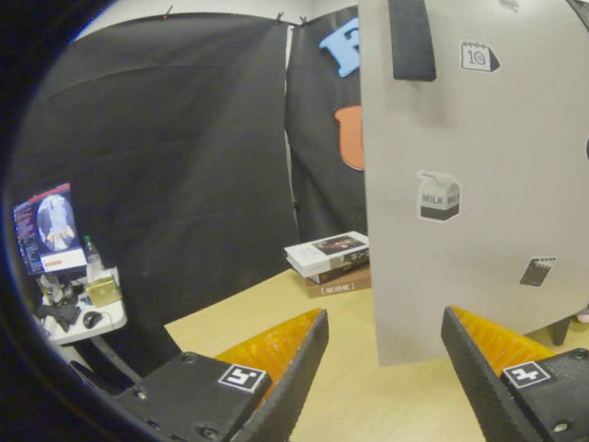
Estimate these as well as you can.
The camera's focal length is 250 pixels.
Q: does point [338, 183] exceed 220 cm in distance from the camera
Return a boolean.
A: false
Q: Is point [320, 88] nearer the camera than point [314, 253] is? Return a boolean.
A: false
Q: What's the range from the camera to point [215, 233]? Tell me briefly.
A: I'd say 102.8 cm.
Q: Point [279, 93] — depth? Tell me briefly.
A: Approximately 108.3 cm.
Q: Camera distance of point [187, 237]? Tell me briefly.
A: 96.7 cm.
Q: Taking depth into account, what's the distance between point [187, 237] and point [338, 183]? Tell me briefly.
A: My estimate is 67.9 cm.
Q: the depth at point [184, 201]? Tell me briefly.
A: It's 94.7 cm away.
